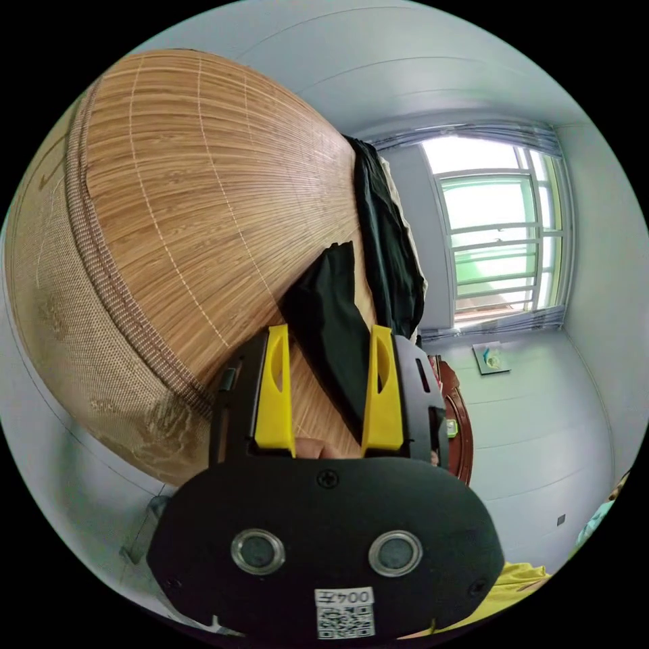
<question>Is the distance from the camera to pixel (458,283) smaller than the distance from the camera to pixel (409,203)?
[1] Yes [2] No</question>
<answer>[2]</answer>
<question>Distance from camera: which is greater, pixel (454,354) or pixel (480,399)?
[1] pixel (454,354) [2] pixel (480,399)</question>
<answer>[1]</answer>
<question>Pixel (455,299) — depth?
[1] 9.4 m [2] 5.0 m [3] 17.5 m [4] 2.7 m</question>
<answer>[4]</answer>
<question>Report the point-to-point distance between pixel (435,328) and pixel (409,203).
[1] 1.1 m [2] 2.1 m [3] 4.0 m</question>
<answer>[2]</answer>
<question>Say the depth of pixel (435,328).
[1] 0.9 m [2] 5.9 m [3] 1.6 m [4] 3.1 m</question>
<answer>[4]</answer>
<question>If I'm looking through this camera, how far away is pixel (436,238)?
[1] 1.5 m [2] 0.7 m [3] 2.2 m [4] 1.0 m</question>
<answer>[3]</answer>
